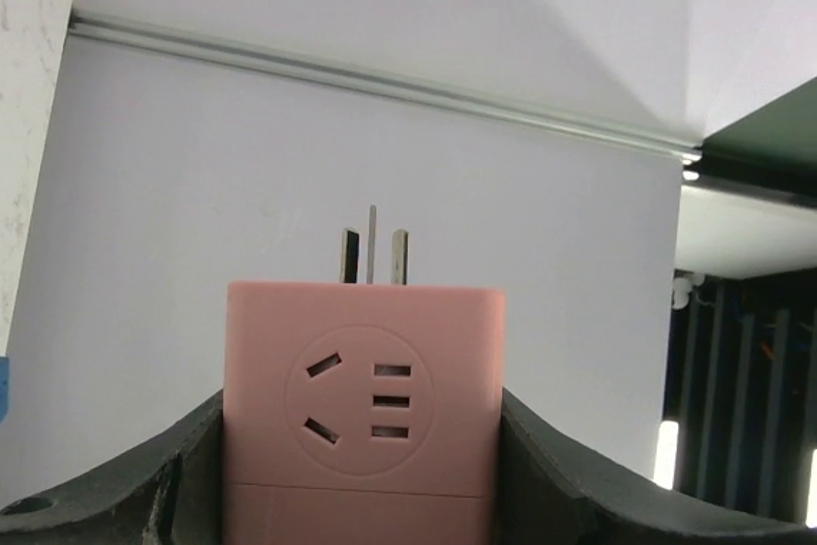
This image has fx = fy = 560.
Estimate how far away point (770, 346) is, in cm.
203.5
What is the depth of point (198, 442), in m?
0.106
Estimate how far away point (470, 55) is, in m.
0.754
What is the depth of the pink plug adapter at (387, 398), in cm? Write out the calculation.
Actual size ≈ 5.7 cm
Edges: (225, 391), (499, 403)
Size in pixels = sqrt((499 - 225)^2 + (403 - 391)^2) = 274 px
Depth = focal length * actual size / size in pixels = 560 * 5.7 / 274 = 11.6 cm
